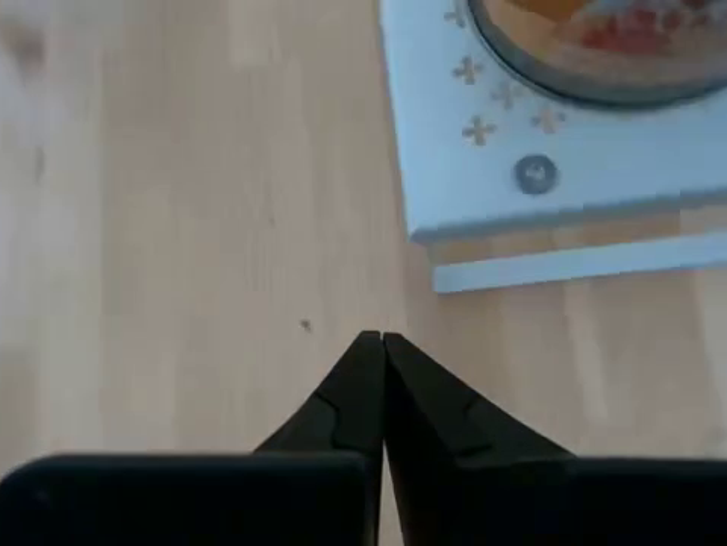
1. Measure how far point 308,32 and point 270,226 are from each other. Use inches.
5in
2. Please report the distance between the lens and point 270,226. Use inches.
11in
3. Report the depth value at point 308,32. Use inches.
12in
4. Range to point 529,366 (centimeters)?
25cm
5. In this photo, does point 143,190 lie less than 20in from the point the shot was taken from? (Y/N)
Y
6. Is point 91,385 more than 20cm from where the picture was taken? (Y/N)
Y
